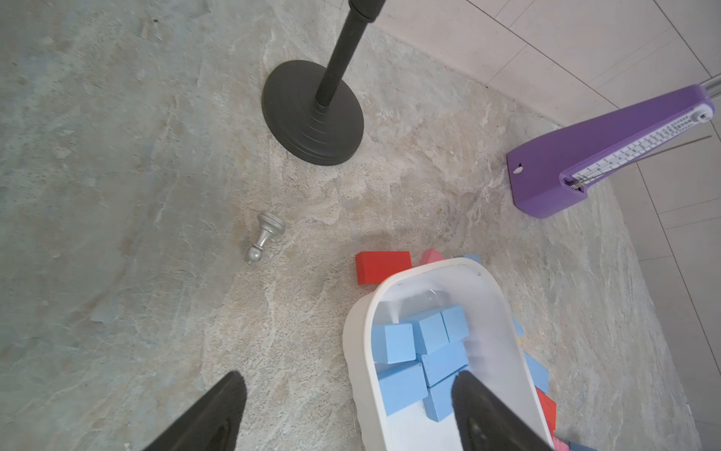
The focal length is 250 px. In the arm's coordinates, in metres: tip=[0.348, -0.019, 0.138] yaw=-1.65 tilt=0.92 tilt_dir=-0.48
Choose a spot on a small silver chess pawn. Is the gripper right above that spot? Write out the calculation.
Small silver chess pawn: pixel (271, 223)
Going straight down, the gripper lands at: (280, 357)
Gap right in the picture ≈ -0.021 m
Gap up in the picture ≈ 0.095 m
Picture right, in the arm's axes = (cos(yaw), sin(yaw)) = (cos(-1.65), sin(-1.65)) = (-0.079, -0.997)
Picture up, in the arm's axes = (-sin(yaw), cos(yaw)) = (0.997, -0.079)
Move = gap right × picture right + gap up × picture up = -0.021 × (-0.079, -0.997) + 0.095 × (0.997, -0.079) = (0.096, 0.013) m
Target = tip + move = (0.348, -0.019) + (0.096, 0.013) = (0.444, -0.006) m
Distance to move = √(0.096² + 0.013²) = 0.097 m
Lined up (within 0.02 m)? 0.097 ≥ 0.02, so no
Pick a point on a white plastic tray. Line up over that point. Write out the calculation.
White plastic tray: pixel (454, 280)
Going straight down, the gripper lands at: (280, 357)
Gap right in the picture ≈ 0.166 m
Gap up in the picture ≈ 0.064 m
Picture right, in the arm's axes = (cos(yaw), sin(yaw)) = (cos(-1.65), sin(-1.65)) = (-0.079, -0.997)
Picture up, in the arm's axes = (-sin(yaw), cos(yaw)) = (0.997, -0.079)
Move = gap right × picture right + gap up × picture up = 0.166 × (-0.079, -0.997) + 0.064 × (0.997, -0.079) = (0.051, -0.171) m
Target = tip + move = (0.348, -0.019) + (0.051, -0.171) = (0.399, -0.190) m
Distance to move = √(0.051² + (-0.171)²) = 0.178 m
Lined up before the move (within 0.02 m)? 0.178 ≥ 0.02, so no
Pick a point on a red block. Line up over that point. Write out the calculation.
Red block: pixel (376, 265)
Going straight down, the gripper lands at: (280, 357)
Gap right in the picture ≈ 0.081 m
Gap up in the picture ≈ 0.075 m
Picture right, in the arm's axes = (cos(yaw), sin(yaw)) = (cos(-1.65), sin(-1.65)) = (-0.079, -0.997)
Picture up, in the arm's axes = (-sin(yaw), cos(yaw)) = (0.997, -0.079)
Move = gap right × picture right + gap up × picture up = 0.081 × (-0.079, -0.997) + 0.075 × (0.997, -0.079) = (0.068, -0.087) m
Target = tip + move = (0.348, -0.019) + (0.068, -0.087) = (0.416, -0.106) m
Distance to move = √(0.068² + (-0.087)²) = 0.110 m
Lined up before the move (within 0.02 m)? 0.110 ≥ 0.02, so no
